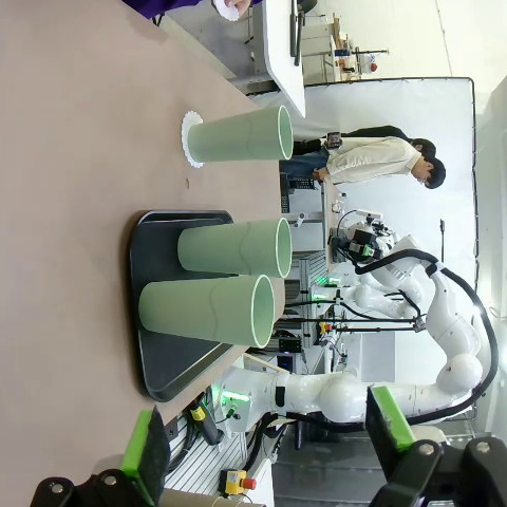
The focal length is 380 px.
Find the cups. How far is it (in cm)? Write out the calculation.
Pixel: (232, 248)
Edge pixels: (177, 247), (292, 247)
Size in the image = 292 − 177 = 115 px
Actual size ≈ 16.8 cm
Distance = focal length × actual size / size in the image = 380 × 16.8 / 115 = 55.5 cm
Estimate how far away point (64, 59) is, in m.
0.320
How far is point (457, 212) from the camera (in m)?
3.262
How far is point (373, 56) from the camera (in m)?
3.644
